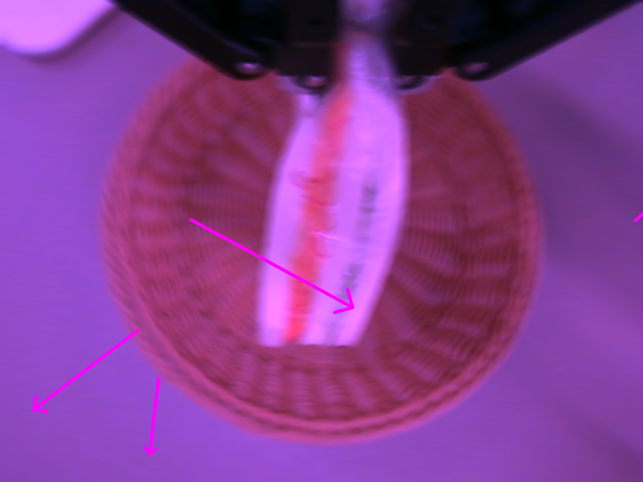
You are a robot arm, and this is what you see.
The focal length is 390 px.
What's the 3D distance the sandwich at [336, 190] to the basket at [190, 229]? 0.185 metres
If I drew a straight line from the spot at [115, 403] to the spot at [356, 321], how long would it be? 0.200 metres
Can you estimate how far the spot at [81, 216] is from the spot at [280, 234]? 0.227 metres
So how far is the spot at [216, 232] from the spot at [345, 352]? 0.129 metres
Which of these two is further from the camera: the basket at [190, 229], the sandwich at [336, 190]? the basket
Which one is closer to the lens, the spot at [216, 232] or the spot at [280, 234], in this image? the spot at [280, 234]
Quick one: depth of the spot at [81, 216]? 0.299 metres
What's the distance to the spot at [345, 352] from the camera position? 0.280 metres
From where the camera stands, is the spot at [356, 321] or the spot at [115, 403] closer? the spot at [356, 321]
